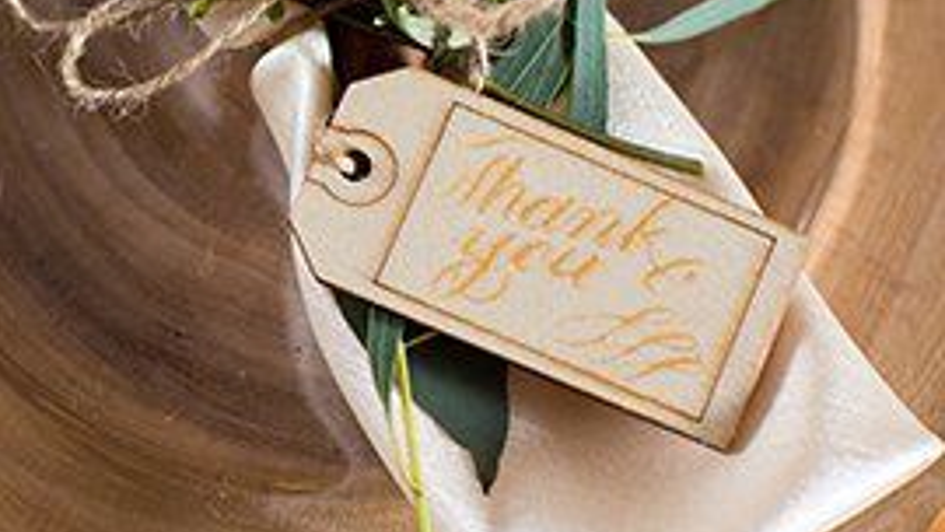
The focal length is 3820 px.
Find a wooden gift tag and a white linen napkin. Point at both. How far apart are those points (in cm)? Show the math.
Wooden gift tag: pixel (547, 250), depth ~ 65.0 cm
White linen napkin: pixel (575, 463), depth ~ 66.1 cm
Difference across the image ~ 3.8 cm
Depth difference = 66.1 - 65.0 = 1.1 cm
Straight-line distance = sqrt(difference across the image**2 + depth difference**2) = sqrt(3.8**2 + 1.1**2) = 4.0 cm
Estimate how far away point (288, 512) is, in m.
0.688
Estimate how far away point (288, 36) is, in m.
0.686
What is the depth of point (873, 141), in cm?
71.3
